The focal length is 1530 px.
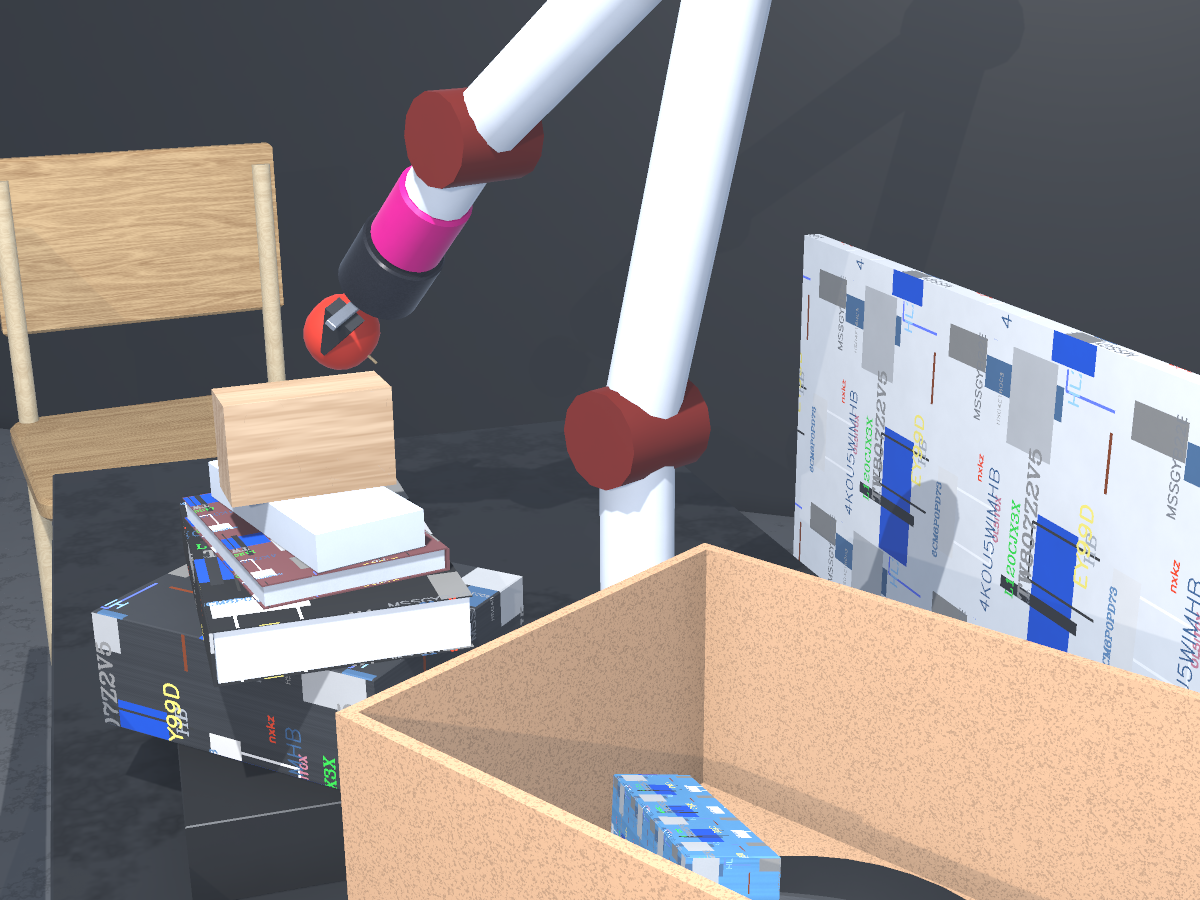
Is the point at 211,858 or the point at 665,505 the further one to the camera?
the point at 665,505

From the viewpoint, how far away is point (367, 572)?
914 mm

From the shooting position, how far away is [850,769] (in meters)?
0.93

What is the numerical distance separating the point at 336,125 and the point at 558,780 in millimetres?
2586

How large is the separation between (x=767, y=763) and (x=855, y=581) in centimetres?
86.9

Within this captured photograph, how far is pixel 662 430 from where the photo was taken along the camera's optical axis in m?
1.08

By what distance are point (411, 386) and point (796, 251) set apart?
0.93 meters

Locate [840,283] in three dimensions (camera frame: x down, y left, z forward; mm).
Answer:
(-193, -279, 1773)

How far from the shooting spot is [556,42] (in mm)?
1048

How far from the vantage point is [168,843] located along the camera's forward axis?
3.139ft

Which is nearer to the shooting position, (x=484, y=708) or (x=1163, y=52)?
(x=484, y=708)

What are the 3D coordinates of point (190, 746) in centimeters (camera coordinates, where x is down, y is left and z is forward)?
(18.7, 25.8, 96.2)

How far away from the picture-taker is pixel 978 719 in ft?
2.82

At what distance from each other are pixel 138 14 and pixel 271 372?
131.8 cm

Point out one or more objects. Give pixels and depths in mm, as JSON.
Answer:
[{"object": "box", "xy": [693, 832], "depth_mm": 745}]

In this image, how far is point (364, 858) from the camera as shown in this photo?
775mm

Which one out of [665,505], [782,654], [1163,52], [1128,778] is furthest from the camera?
[1163,52]

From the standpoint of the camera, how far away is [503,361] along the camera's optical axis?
130.03 inches
